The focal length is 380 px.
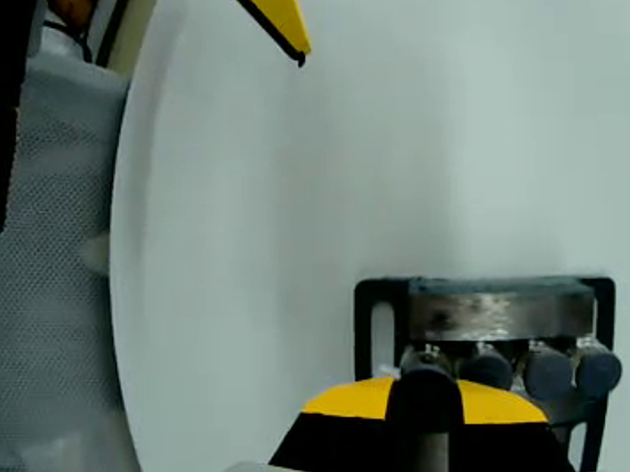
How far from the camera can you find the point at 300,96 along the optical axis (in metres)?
0.21

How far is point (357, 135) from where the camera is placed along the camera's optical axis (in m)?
0.20

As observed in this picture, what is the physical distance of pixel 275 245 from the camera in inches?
8.28

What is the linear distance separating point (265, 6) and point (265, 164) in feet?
0.46

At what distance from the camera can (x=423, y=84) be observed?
190mm

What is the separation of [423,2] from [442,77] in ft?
0.18

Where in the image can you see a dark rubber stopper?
[425, 394]

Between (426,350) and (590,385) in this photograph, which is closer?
(590,385)

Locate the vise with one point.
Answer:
[481, 307]

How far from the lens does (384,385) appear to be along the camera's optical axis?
10.0cm

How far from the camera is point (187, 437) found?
0.23 m

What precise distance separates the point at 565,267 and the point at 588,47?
136 millimetres

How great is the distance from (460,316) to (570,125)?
4.95 inches

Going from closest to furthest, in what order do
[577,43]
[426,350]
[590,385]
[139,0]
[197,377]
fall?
[590,385]
[426,350]
[577,43]
[197,377]
[139,0]

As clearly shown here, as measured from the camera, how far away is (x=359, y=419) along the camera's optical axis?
82 millimetres

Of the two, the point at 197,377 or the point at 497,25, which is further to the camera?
the point at 197,377

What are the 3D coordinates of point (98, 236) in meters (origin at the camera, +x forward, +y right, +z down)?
(0.268, -0.176, 0.004)

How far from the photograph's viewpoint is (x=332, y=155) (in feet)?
0.67

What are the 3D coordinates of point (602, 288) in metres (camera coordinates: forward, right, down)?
(0.151, 0.144, 0.031)
